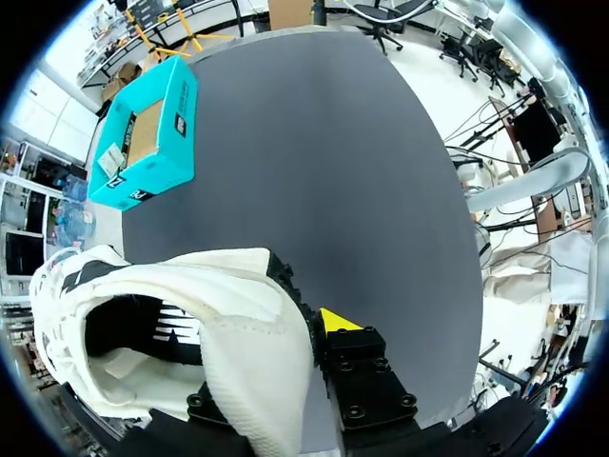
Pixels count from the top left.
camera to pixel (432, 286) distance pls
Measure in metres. roughly 0.395 m
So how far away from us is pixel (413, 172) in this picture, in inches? roughly 16.8 in
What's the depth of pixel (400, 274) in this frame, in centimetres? roughly 40.0 cm
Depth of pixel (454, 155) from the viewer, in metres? roughly 0.837 m
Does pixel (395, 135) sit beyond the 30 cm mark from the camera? yes
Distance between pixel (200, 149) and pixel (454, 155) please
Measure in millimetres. roughly 1216 mm
